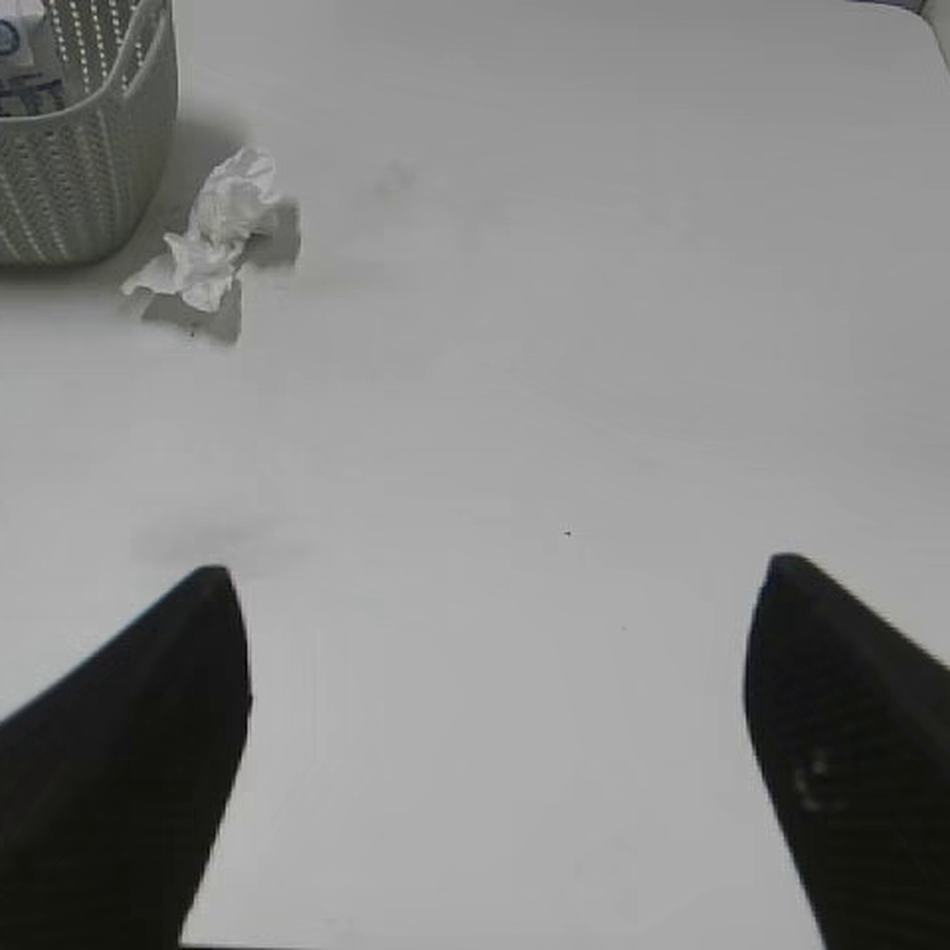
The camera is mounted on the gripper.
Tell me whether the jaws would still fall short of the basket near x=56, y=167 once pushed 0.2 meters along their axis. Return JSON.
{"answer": true}
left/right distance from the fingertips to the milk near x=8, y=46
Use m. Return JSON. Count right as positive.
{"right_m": -0.203}
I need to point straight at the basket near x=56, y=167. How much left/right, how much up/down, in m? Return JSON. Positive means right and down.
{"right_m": -0.173, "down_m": -0.010}
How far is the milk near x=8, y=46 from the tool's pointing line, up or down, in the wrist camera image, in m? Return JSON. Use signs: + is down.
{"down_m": -0.053}
